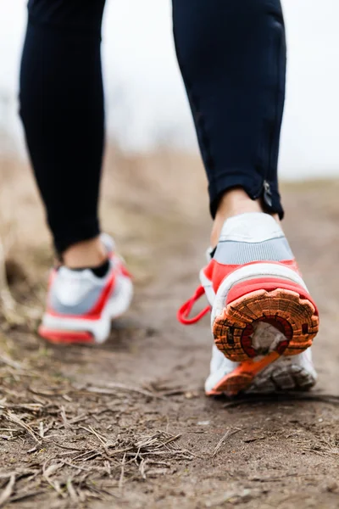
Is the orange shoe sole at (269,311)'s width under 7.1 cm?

No

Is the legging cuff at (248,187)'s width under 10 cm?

Yes

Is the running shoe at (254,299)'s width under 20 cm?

Yes

